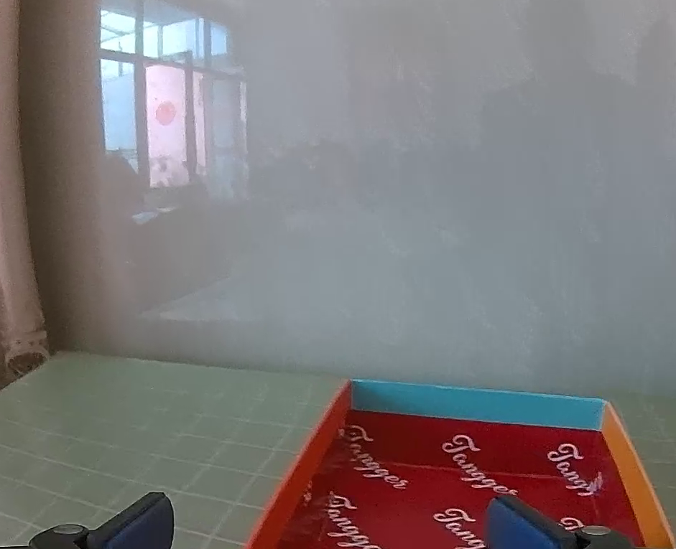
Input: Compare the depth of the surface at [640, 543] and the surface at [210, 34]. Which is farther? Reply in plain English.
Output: That's the surface at [210, 34].
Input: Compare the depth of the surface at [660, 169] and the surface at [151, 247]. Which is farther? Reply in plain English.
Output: That's the surface at [151, 247].
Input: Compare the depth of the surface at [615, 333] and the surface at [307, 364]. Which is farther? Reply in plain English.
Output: That's the surface at [307, 364].
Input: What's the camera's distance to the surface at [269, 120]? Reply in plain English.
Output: The depth is 0.490 meters.
